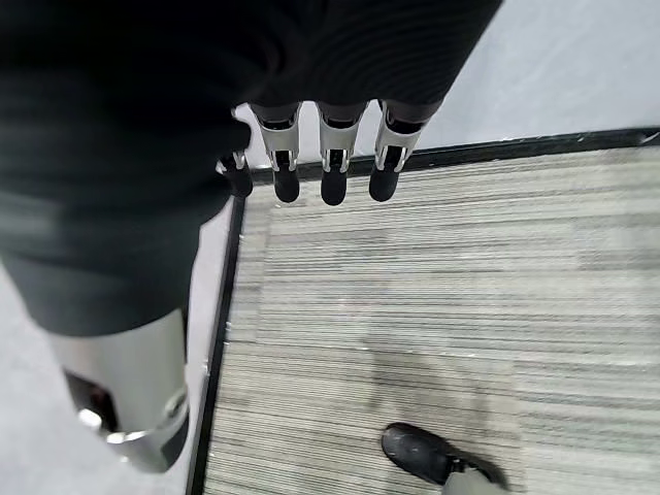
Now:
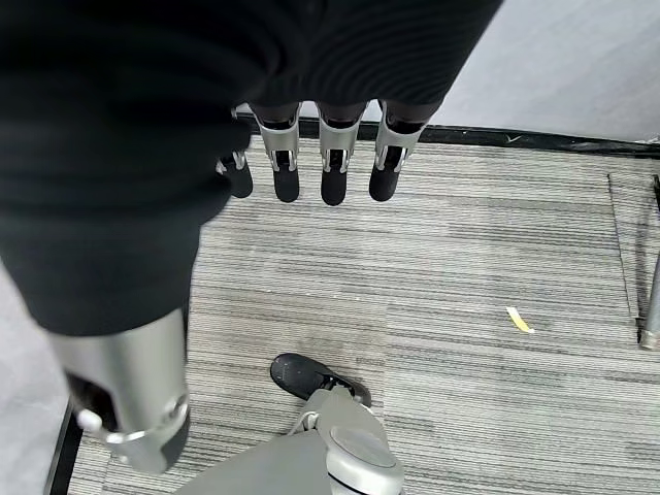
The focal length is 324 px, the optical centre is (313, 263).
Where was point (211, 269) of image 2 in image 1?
[302, 328]
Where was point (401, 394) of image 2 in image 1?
[548, 476]
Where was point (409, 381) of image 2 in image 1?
[557, 459]
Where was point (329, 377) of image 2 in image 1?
[454, 459]
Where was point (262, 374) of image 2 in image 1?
[371, 447]
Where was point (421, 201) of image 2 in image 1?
[535, 228]
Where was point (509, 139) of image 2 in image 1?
[644, 138]
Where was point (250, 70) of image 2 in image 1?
on the gripper
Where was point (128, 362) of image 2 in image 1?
on the gripper
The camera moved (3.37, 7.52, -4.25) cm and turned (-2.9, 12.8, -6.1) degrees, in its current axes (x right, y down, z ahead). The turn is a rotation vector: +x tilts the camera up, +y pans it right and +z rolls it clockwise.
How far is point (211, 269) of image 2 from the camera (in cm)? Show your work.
In image 1: (302, 328)
Lens distortion: small
Corrected for the turn = (302, 328) rotated by (2.9, -12.8, 6.1) degrees = (222, 308)
Parallax in y = 308 - 269 = 39 px
Pixels from centre = 308 - 263 = 45 px
Depth = (focal length × move down - pixels from centre × move ahead) / parallax = (324 × 7.52 - 45 × (-4.25)) / 39 = (2436.48 - (-191.25)) / 39 = 2627.73 / 39 = 67.4 cm
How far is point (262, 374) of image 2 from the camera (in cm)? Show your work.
In image 1: (371, 447)
Lens distortion: small
Corrected for the turn = (371, 447) rotated by (2.9, -12.8, 6.1) degrees = (279, 426)
Parallax in y = 426 - 374 = 52 px
Pixels from centre = 426 - 263 = 163 px
Depth = (focal length × move down - pixels from centre × move ahead) / parallax = (324 × 7.52 - 163 × (-4.25)) / 52 = (2436.48 - (-692.75)) / 52 = 3129.23 / 52 = 60.2 cm
